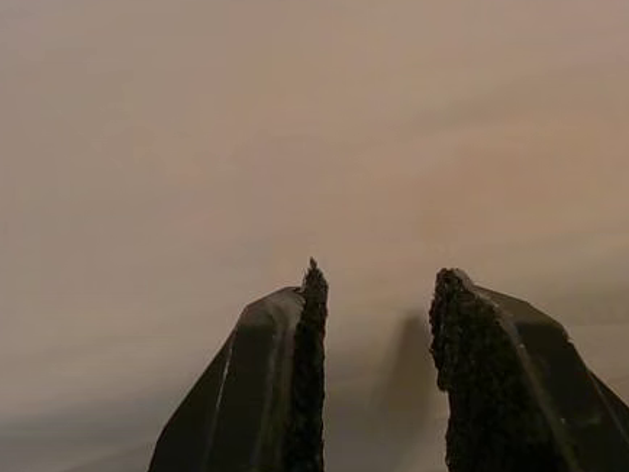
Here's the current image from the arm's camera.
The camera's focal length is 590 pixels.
The image puts pixel column 567, row 283 at a depth of 12 cm.
Looking at pixel column 492, row 400 and pixel column 300, row 126, the camera sits closer to pixel column 492, row 400.
The distance from the camera to pixel column 102, row 335 is 13 cm.
Along the camera's viewing axis, pixel column 112, row 362 is 13 cm out.
